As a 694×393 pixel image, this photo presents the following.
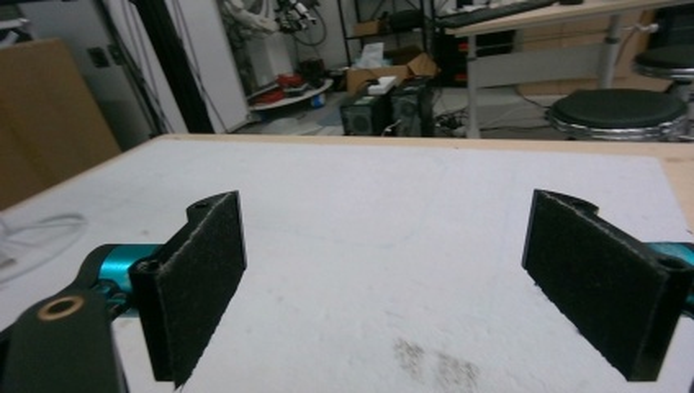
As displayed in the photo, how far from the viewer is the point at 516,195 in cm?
34.1

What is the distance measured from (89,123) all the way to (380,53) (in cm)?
197.1

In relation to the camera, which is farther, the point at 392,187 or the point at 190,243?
the point at 392,187

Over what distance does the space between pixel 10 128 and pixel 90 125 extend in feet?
1.02

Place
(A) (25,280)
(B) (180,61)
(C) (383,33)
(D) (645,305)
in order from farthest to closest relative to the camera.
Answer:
(C) (383,33), (B) (180,61), (A) (25,280), (D) (645,305)

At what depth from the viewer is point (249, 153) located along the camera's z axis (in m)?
0.56

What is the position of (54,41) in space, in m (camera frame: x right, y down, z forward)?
(-1.396, -0.736, 1.687)

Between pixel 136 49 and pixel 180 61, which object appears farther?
pixel 180 61

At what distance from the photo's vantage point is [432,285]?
262 mm

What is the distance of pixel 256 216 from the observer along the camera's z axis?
390 millimetres

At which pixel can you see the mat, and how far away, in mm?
(393, 221), 339 mm

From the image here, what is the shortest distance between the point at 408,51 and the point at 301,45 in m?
1.26

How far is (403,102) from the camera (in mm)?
1799

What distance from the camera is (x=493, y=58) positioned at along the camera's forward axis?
1.74 m

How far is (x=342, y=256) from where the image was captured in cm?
30.9

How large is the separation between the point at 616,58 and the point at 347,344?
1968 mm

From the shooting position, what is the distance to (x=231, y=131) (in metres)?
2.62

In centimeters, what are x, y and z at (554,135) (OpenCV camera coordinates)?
(111.6, -32.7, 190.8)
